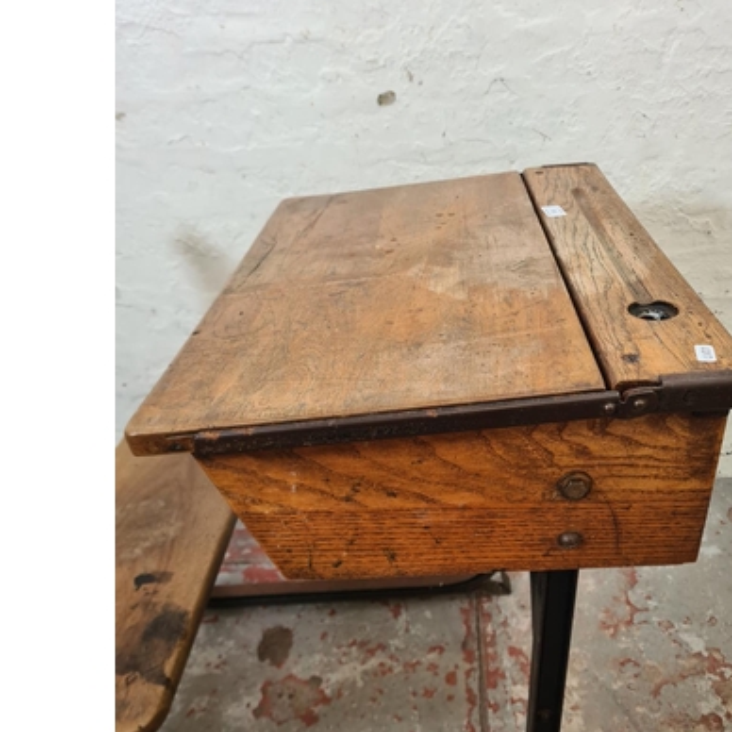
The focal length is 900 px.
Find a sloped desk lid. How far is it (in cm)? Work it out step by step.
Location: (444, 323)
Edges: (172, 363), (693, 295)
Size in pixels = √((693 − 172)² + (363 − 295)²) = 525 px
Real size ≈ 45.0 cm
Depth = focal length × real size ÷ size in pixels = 900 × 45.0 ÷ 525 = 77.1 cm
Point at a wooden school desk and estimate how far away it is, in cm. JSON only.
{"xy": [423, 448], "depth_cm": 69.2}
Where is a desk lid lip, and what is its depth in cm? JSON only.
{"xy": [472, 415], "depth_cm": 65.4}
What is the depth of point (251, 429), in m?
0.671
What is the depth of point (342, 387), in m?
0.698
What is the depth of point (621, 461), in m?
0.694
